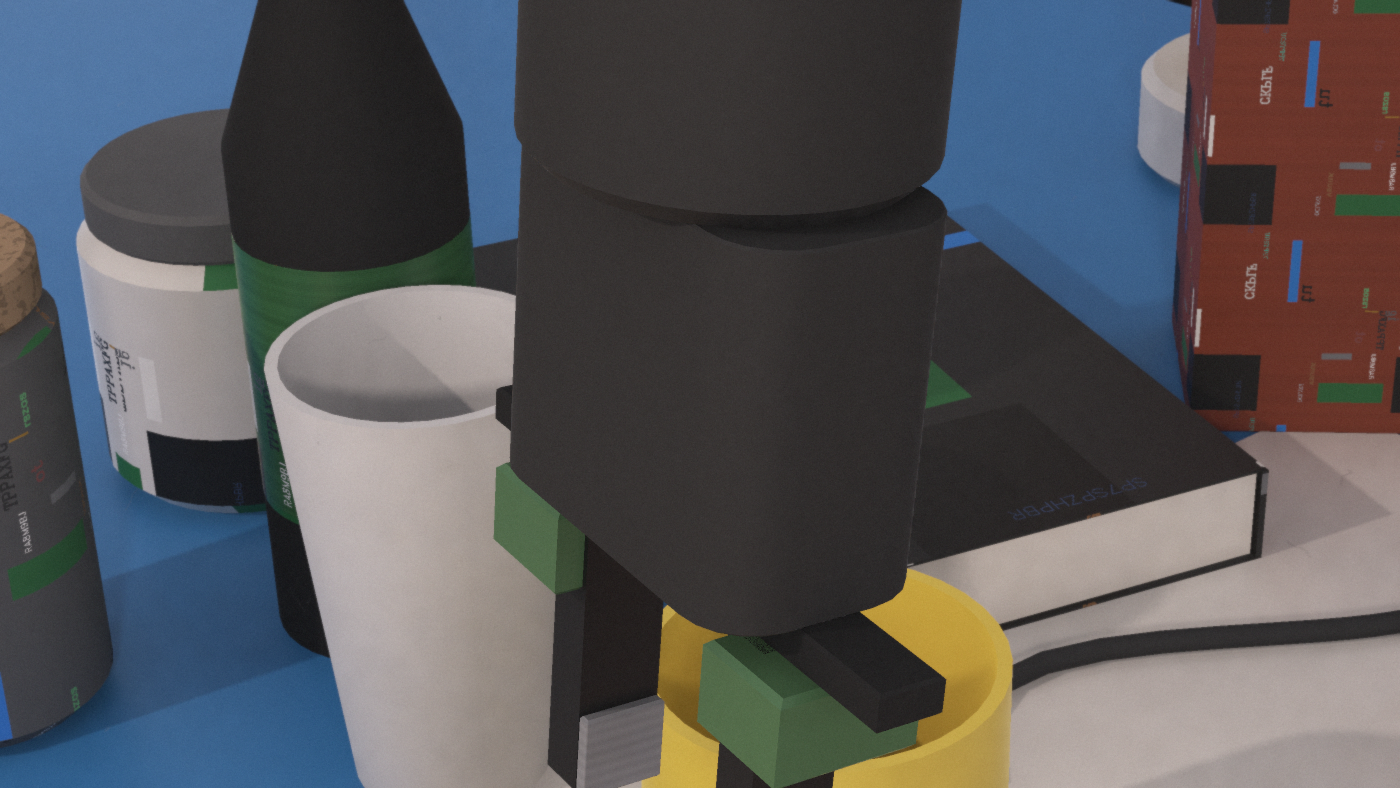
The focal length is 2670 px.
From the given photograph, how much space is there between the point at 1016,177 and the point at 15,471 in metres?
0.44

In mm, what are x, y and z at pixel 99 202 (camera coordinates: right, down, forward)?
(-166, -53, 739)

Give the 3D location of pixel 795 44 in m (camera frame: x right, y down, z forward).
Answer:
(0.011, -0.042, 0.317)

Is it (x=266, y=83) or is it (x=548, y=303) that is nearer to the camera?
(x=548, y=303)

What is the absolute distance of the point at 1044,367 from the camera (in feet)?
2.54

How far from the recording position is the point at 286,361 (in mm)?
618

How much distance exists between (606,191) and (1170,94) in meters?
0.64

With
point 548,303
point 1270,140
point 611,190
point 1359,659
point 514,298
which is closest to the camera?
point 611,190

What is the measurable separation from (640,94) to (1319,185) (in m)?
0.47

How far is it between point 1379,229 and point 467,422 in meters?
0.31

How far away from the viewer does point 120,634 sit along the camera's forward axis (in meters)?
0.72

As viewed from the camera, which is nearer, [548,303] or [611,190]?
[611,190]

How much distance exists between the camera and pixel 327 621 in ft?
2.06

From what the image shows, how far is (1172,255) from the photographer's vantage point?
90.2 cm

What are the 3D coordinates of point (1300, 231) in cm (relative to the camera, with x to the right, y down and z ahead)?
(17.2, -4.6, 76.3)

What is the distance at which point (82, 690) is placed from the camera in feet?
2.23

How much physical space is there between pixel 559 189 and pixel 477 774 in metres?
0.31

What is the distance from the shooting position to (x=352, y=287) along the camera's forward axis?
65.0 centimetres

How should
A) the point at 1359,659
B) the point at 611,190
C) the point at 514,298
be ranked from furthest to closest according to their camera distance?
the point at 1359,659 > the point at 514,298 > the point at 611,190

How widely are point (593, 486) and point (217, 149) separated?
0.43 m

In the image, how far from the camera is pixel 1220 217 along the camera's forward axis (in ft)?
2.50

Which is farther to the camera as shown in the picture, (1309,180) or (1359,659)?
(1309,180)

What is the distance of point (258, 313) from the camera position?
0.66 m
